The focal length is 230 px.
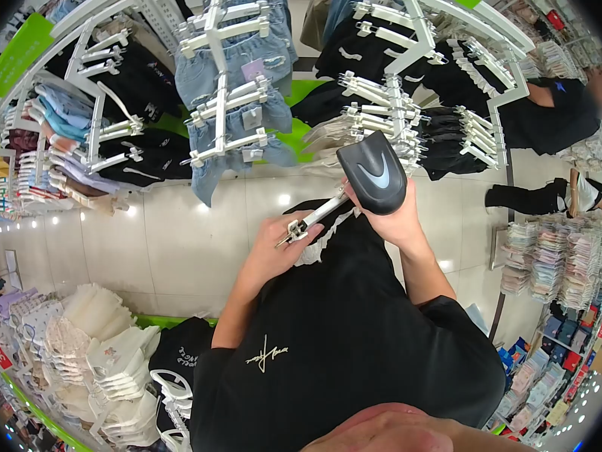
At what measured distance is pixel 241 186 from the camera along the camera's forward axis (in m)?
1.492

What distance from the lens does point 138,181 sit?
0.730 m

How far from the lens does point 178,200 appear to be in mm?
1459

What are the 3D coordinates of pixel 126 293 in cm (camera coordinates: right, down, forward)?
(-144.3, 56.2, 146.0)

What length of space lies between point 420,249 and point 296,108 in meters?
0.645

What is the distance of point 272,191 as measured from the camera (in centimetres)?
162.3

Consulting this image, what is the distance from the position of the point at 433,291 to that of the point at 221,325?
0.413 m

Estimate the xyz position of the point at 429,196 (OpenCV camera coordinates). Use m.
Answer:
(0.944, -0.217, 1.503)

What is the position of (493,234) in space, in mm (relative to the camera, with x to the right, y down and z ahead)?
(1937, 85, 1723)

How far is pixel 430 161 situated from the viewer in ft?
2.709

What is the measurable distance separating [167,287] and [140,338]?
60.0cm

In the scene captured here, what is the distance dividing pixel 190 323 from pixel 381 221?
1.196 m

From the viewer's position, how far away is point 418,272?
1.140 ft

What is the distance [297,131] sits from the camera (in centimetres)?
126.5

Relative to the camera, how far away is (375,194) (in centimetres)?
26.3

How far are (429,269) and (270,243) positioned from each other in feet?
0.862

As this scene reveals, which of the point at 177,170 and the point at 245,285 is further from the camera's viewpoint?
the point at 177,170

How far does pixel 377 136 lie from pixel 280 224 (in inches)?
7.44

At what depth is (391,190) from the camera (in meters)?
0.260
